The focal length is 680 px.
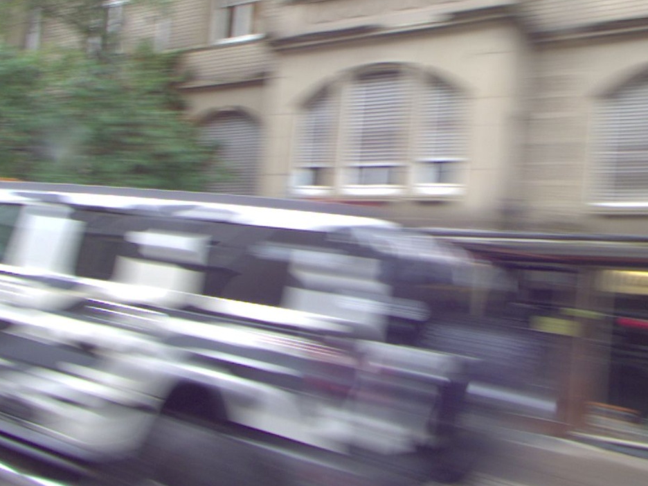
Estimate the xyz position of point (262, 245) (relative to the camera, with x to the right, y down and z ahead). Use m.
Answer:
(-0.28, 0.01, 3.24)

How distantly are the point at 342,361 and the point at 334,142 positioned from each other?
27.9ft

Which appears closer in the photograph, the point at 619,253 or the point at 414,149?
the point at 619,253

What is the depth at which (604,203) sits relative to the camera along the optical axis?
9.67 metres

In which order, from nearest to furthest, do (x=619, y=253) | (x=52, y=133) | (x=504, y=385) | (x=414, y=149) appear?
(x=504, y=385) → (x=619, y=253) → (x=52, y=133) → (x=414, y=149)

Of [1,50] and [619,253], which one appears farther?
[1,50]

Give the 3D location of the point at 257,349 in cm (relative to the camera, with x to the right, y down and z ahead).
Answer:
(-29, 46, 307)

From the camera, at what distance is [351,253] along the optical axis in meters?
3.00

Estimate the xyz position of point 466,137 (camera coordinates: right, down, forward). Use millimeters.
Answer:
(2073, -1462, 9806)

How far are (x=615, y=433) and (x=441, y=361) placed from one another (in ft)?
18.4

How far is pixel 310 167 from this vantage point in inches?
456

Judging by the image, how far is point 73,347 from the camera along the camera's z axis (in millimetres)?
3702

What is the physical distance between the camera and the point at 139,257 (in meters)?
4.10

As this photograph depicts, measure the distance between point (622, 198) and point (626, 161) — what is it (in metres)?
0.52

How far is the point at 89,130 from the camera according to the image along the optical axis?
30.0ft

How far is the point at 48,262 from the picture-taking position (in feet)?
13.4

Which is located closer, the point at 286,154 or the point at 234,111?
the point at 286,154

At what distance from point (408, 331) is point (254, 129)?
36.3 feet

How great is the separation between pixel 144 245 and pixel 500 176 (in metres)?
7.02

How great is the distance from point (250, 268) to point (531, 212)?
785 cm

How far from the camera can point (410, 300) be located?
3.37 metres

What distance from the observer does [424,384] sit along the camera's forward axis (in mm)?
3563

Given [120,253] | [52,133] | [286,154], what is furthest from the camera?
[286,154]
